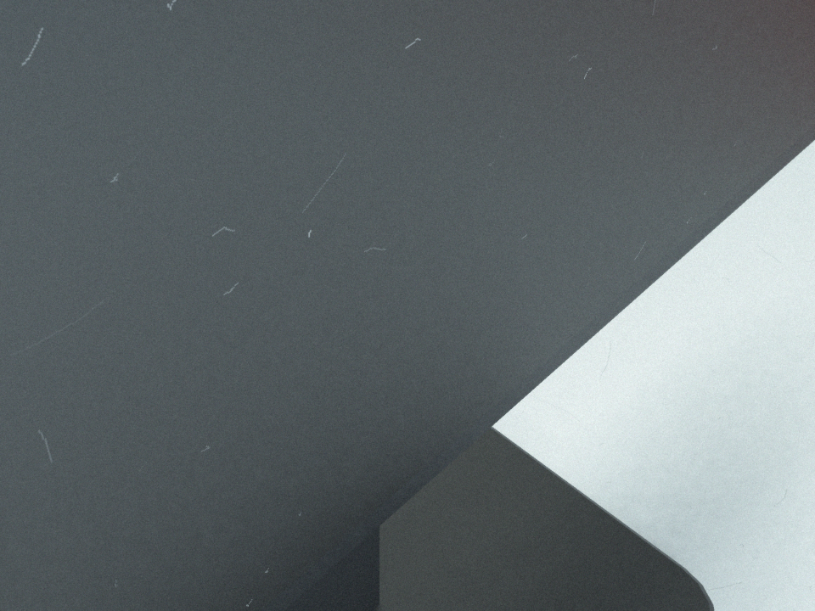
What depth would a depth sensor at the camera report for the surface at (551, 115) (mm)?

The camera is 385 millimeters from the surface at (551, 115).

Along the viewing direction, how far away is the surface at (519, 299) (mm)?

Looks like 431 millimeters.

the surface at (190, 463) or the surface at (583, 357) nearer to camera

Going with the surface at (190, 463).

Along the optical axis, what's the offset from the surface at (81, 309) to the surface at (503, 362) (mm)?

Something like 165 millimeters.

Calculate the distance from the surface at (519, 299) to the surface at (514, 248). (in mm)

25 millimeters or so.

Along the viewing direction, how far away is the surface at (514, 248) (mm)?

Approximately 411 millimeters.

